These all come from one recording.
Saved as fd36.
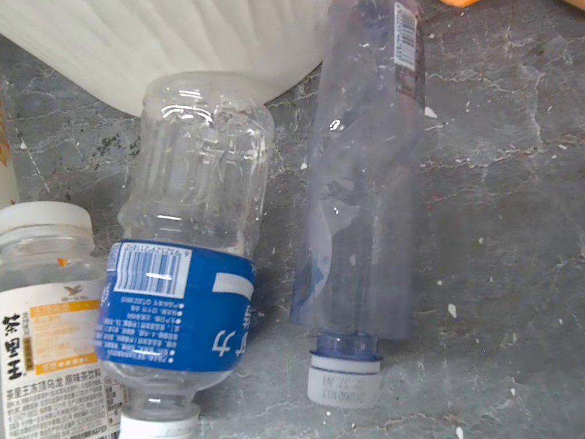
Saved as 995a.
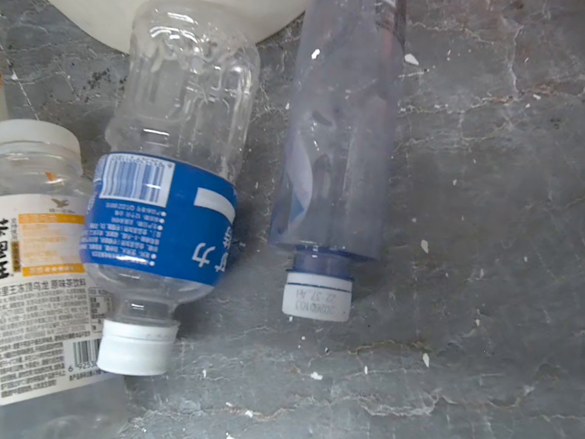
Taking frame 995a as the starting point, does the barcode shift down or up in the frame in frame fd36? down
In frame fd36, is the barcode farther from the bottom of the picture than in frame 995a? no
